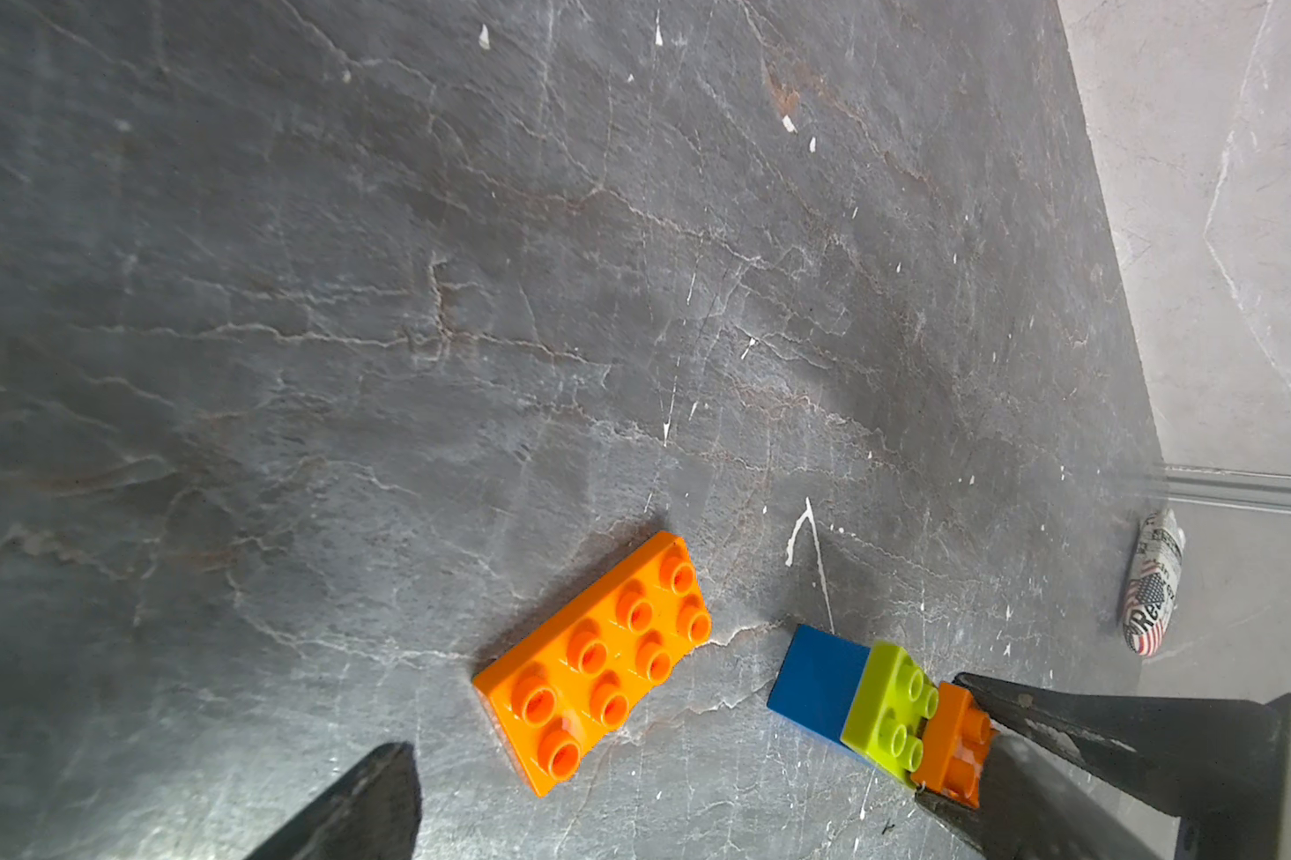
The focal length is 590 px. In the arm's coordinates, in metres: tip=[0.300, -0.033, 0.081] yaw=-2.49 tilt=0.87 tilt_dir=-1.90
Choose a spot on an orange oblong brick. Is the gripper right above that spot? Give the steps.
Orange oblong brick: at (561, 692)
Going straight down, the gripper lands at: (520, 673)
Error right in the picture ≈ 0.011 m
Error up in the picture ≈ -0.007 m
Picture right, in the arm's axes = (cos(yaw), sin(yaw)) = (cos(-2.49), sin(-2.49)) = (-0.795, -0.606)
Picture up, in the arm's axes = (-sin(yaw), cos(yaw)) = (0.606, -0.795)
Move = error right · picture right + error up · picture up = 0.011 · (-0.795, -0.606) + (-0.007) · (0.606, -0.795) = (-0.013, -0.001) m
Target = tip + move = (0.300, -0.033) + (-0.013, -0.001) = (0.287, -0.034) m
Distance to move = √((-0.013)² + (-0.001)²) = 0.013 m
Lined up (within 0.02 m)? 0.013 < 0.02, so yes
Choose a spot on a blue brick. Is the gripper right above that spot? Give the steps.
Blue brick: at (819, 677)
Going straight down, the gripper lands at: (520, 673)
Error right in the picture ≈ 0.111 m
Error up in the picture ≈ -0.031 m
Picture right, in the arm's axes = (cos(yaw), sin(yaw)) = (cos(-2.49), sin(-2.49)) = (-0.795, -0.606)
Picture up, in the arm's axes = (-sin(yaw), cos(yaw)) = (0.606, -0.795)
Move = error right · picture right + error up · picture up = 0.111 · (-0.795, -0.606) + (-0.031) · (0.606, -0.795) = (-0.107, -0.043) m
Target = tip + move = (0.300, -0.033) + (-0.107, -0.043) = (0.193, -0.076) m
Distance to move = √((-0.107)² + (-0.043)²) = 0.115 m
Lined up (within 0.02 m)? 0.115 ≥ 0.02, so no
